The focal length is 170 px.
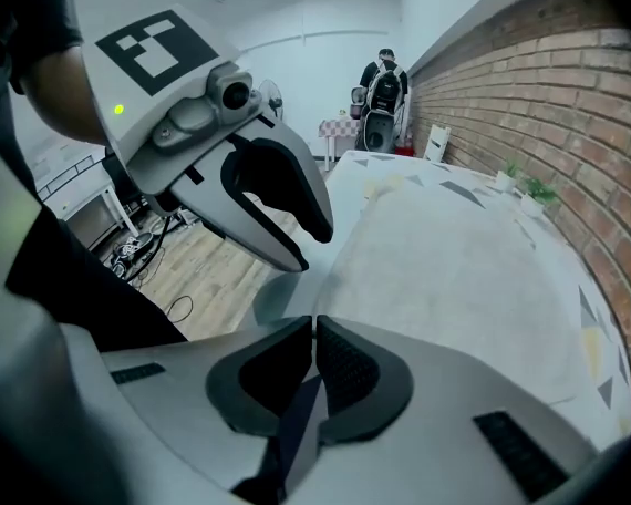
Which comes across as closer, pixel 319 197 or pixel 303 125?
pixel 319 197

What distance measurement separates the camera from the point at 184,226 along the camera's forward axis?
1.504 meters

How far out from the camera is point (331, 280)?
6.09 inches

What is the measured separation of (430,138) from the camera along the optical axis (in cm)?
93.6

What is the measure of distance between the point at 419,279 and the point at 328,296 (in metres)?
0.090

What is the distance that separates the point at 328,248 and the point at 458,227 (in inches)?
7.93

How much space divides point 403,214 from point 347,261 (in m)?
0.132

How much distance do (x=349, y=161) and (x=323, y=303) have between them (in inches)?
16.45

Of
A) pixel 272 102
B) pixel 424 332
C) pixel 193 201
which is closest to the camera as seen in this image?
pixel 193 201

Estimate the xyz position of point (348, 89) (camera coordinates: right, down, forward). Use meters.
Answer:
(0.476, -2.360, 1.768)

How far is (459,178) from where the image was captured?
1.132 ft

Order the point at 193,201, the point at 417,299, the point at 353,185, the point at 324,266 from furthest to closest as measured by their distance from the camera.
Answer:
the point at 353,185 > the point at 324,266 > the point at 417,299 > the point at 193,201

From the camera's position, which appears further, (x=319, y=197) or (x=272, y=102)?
(x=272, y=102)

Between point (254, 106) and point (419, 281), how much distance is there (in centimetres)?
20.2

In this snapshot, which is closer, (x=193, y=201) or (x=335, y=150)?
(x=193, y=201)

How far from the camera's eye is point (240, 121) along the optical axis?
0.088m

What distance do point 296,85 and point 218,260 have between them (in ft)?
9.100

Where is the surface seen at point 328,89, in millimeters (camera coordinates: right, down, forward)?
(186, -2414, 1830)

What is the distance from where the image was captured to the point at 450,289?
13.6 centimetres

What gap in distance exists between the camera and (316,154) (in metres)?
2.585

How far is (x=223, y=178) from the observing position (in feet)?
0.287

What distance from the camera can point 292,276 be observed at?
0.160 m

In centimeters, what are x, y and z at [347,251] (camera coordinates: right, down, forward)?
(3.4, 0.0, 18.0)
